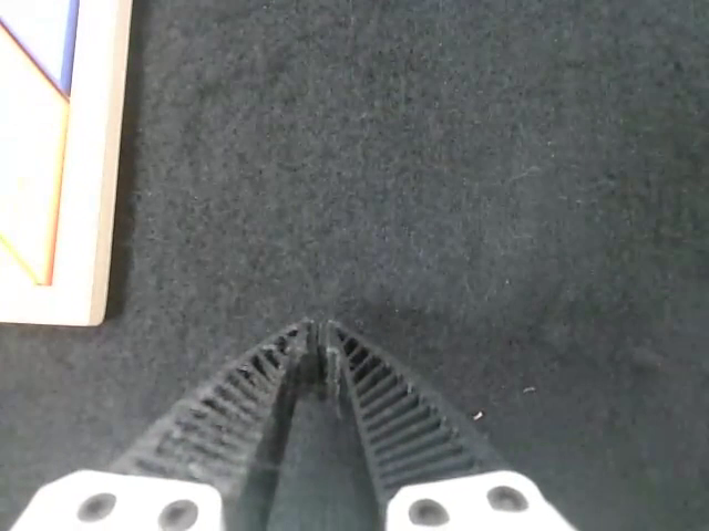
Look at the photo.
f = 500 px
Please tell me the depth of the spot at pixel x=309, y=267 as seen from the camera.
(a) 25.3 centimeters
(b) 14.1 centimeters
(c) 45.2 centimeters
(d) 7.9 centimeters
b
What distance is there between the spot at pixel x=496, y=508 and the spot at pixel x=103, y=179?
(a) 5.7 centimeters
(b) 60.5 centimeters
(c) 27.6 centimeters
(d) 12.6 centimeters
d
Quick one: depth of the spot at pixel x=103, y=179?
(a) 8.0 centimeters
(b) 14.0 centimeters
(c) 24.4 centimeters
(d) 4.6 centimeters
b
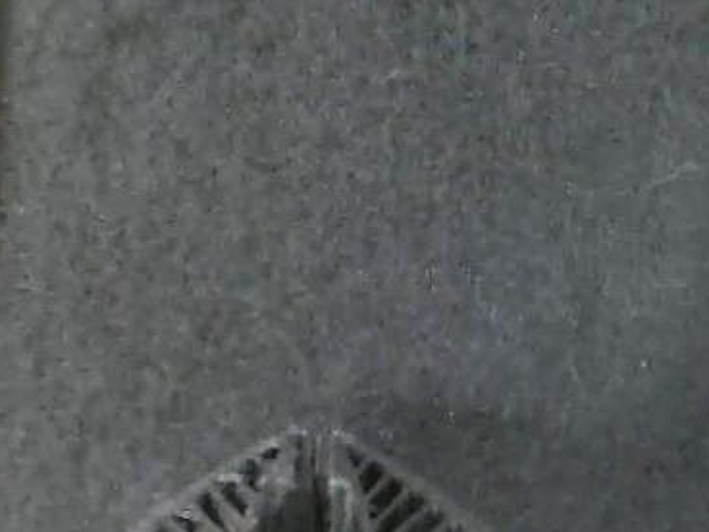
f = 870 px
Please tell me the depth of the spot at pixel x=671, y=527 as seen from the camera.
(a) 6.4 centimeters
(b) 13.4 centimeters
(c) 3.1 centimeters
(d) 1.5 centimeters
b
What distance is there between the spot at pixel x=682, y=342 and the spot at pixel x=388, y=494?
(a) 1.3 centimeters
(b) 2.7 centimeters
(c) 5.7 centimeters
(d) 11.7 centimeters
c
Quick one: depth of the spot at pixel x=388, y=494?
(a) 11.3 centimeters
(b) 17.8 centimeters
a
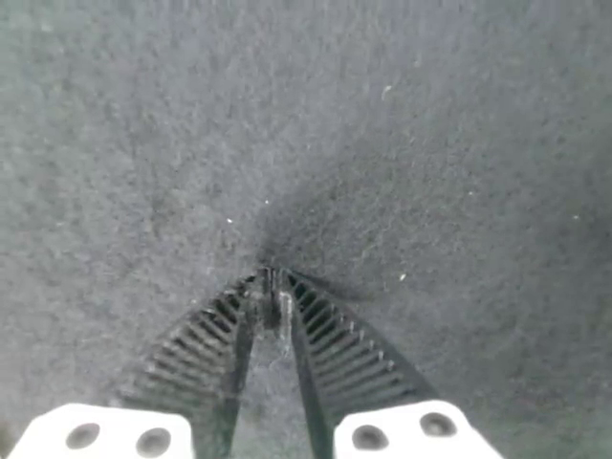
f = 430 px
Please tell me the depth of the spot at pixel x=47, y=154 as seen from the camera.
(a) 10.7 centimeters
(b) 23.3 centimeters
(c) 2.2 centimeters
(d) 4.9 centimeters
a
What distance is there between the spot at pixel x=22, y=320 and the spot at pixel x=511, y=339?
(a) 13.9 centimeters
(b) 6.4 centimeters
a
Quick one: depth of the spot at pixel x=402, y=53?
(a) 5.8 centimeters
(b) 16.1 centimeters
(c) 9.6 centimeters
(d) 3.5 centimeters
c
